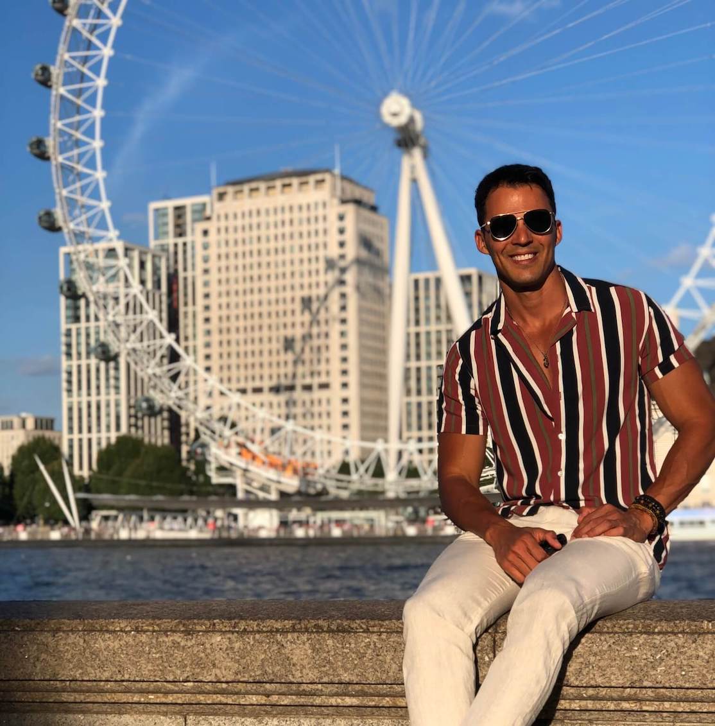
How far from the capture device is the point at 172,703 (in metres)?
4.65

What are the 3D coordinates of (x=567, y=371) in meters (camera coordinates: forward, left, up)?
(4.47, -0.67, -0.03)

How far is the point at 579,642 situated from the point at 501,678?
53 centimetres

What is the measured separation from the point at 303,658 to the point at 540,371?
1.20m

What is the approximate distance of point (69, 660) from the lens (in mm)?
4730

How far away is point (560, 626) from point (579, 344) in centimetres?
102

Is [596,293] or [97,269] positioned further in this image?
[97,269]

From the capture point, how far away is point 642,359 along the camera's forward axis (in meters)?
4.48

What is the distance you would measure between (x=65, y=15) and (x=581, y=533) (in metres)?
53.4

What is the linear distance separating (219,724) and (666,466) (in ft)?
5.52

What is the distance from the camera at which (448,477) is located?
4699 millimetres

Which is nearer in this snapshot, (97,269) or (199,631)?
(199,631)

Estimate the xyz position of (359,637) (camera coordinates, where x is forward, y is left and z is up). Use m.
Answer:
(4.45, -0.01, -0.88)

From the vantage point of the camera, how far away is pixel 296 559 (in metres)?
58.5

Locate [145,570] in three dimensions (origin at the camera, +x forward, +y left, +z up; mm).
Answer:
(46656, 7103, -6963)

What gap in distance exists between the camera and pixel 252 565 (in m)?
51.8

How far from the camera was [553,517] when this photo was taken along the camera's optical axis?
447 cm

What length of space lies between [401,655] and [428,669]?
47cm

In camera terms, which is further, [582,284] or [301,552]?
[301,552]

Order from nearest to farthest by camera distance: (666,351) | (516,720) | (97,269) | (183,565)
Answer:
(516,720) → (666,351) → (183,565) → (97,269)

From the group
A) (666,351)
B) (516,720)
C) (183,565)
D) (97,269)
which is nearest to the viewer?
(516,720)

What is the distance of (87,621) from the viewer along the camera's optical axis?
472 centimetres

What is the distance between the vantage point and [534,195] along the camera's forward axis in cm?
456
